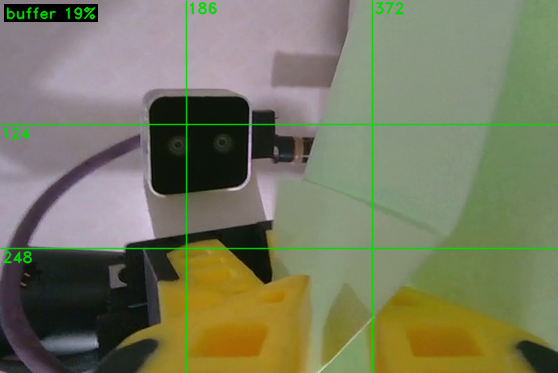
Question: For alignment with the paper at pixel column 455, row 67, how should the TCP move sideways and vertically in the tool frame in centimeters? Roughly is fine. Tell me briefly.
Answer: Shift it 3 cm to the right and 4 cm up.

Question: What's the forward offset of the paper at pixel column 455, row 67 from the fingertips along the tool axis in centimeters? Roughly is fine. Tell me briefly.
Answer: 6 cm ahead.

